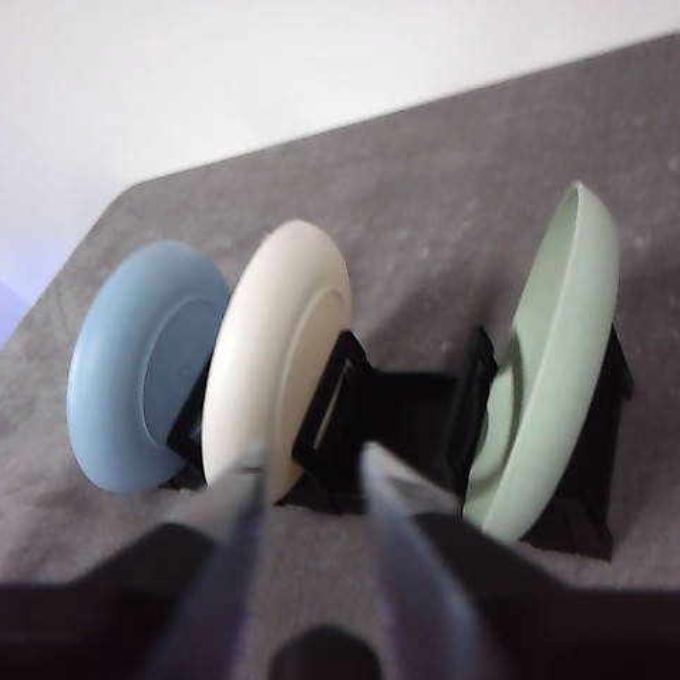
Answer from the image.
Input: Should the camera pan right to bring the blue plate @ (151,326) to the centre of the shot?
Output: no
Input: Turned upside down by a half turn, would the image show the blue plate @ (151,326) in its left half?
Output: no
